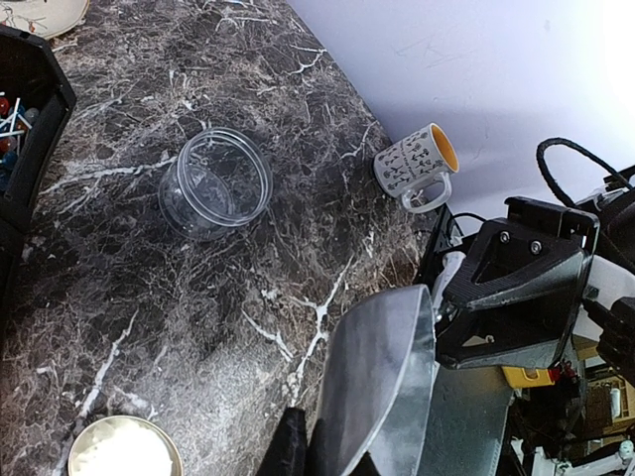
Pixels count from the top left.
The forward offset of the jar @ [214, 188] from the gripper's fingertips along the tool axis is 9.9 inches.
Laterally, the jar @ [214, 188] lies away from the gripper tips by 3.8 inches to the left.
